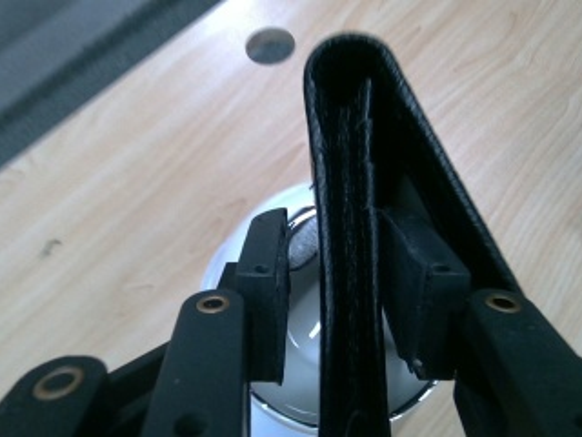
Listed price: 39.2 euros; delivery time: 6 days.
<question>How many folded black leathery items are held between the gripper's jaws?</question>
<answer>There is one folded black item in the jaws.</answer>
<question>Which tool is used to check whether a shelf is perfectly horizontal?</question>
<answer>A spirit level</answer>
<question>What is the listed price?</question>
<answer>39.2 euros</answer>
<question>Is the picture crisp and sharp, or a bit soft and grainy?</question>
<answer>A bit soft and grainy</answer>
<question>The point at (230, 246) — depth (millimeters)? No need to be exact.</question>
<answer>298 millimetres.</answer>
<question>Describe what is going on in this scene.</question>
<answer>A black gripper is holding a folded black item with a leathery texture, which looks like a wallet. Beneath it, a round, shiny white and silver object sits on a light wood-grain surface. A dark grey area fills the upper left corner.</answer>
